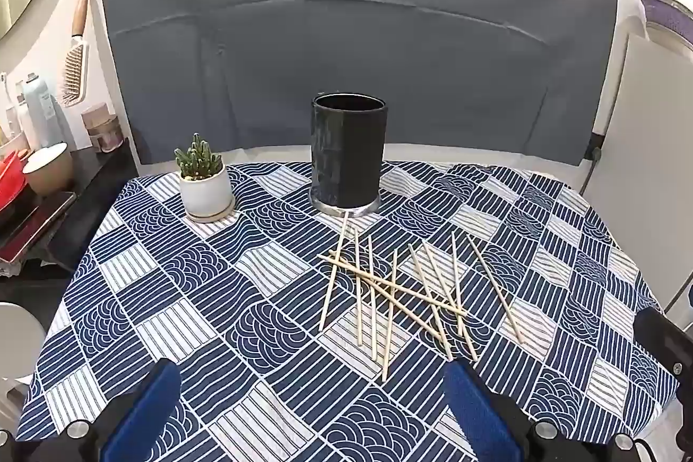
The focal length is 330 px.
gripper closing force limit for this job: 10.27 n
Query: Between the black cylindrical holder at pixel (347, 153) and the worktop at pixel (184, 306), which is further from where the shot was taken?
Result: The black cylindrical holder
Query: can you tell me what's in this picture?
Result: a robot's gripper with blue pads reaches toward a table with a blue and white patterned cloth, where thin wooden sticks lie scattered in front of a black container and a small potted plant.
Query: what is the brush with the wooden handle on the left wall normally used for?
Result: it's normally used for brushing hair.
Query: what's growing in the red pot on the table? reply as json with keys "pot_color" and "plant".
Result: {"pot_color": "white", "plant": "a small green cactus-like succulent"}
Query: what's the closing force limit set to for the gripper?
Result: 10.27 n
